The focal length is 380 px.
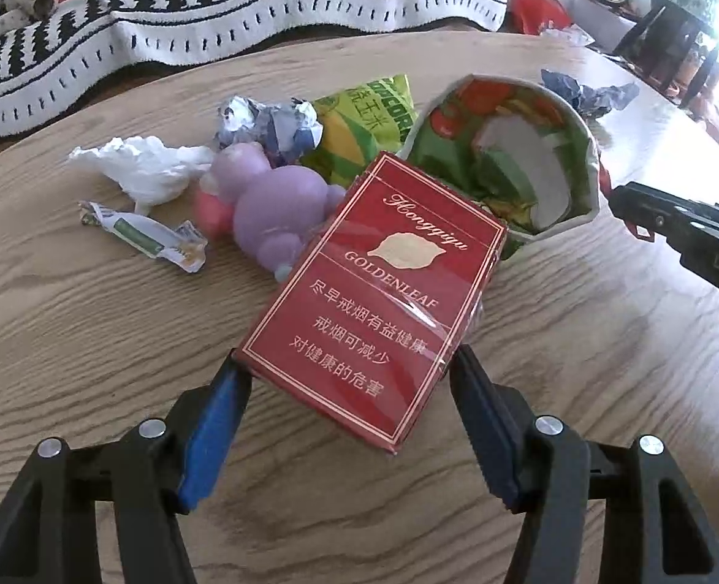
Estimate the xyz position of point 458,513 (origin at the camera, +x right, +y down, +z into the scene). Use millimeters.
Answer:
(39, 87, 126)

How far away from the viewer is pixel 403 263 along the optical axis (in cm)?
11.7

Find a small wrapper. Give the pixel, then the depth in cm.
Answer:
(143,238), 17.1 cm

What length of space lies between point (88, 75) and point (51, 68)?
0.088 meters

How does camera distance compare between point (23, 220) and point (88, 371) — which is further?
point (23, 220)

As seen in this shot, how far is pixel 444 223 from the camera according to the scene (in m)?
0.125

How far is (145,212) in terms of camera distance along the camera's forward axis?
18.8 cm

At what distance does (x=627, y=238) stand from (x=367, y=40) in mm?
326

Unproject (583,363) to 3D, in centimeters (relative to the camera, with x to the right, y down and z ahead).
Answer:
(11.1, 3.7, 16.1)

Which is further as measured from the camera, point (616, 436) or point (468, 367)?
point (616, 436)

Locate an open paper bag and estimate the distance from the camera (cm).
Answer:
(517, 162), 14.5 cm

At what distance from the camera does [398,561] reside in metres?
0.115

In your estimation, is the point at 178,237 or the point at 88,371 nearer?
the point at 88,371

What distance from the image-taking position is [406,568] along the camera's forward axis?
0.113 m

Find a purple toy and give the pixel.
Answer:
(272,204)

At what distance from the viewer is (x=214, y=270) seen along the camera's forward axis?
0.585 ft

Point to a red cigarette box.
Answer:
[376,293]

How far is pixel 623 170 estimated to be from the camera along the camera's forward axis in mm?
254

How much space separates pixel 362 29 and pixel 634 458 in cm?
92.2

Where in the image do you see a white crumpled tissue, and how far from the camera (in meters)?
(143, 165), 0.178 meters

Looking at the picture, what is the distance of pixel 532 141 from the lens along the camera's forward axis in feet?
0.449

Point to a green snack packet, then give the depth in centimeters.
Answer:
(364, 125), 18.1 centimeters
